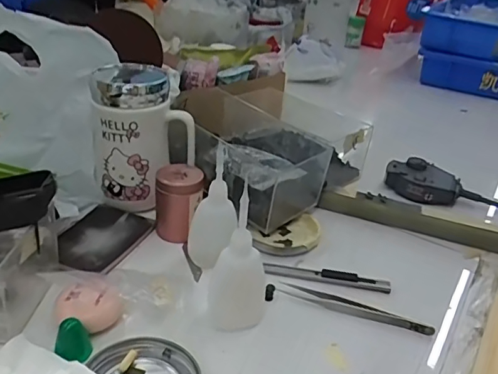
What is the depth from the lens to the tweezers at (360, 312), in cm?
40.3
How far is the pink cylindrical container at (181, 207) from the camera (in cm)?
47.1
